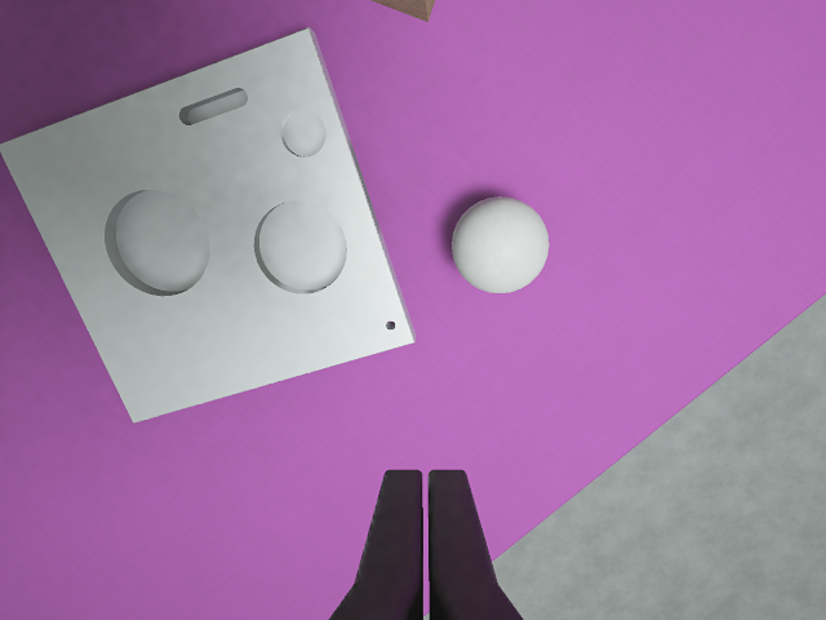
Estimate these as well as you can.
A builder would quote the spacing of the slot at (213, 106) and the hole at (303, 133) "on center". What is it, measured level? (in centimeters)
4.2 cm
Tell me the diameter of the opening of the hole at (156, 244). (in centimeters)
5.2 cm
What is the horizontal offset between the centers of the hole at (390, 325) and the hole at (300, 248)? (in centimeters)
5.7 cm
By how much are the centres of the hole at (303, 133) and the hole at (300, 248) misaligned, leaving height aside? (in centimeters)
5.2 cm
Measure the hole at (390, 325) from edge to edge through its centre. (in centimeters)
0.5 cm
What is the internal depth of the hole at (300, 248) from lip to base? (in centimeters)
0.8 cm
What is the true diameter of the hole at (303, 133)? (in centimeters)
2.1 cm
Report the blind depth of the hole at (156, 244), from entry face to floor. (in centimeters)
1.0 cm
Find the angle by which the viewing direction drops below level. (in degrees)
74°
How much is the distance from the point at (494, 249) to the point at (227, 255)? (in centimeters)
12.8 cm
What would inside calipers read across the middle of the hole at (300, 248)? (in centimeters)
4.5 cm
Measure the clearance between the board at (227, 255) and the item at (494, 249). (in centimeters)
3.2 cm
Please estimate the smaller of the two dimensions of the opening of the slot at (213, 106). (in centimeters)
0.8 cm
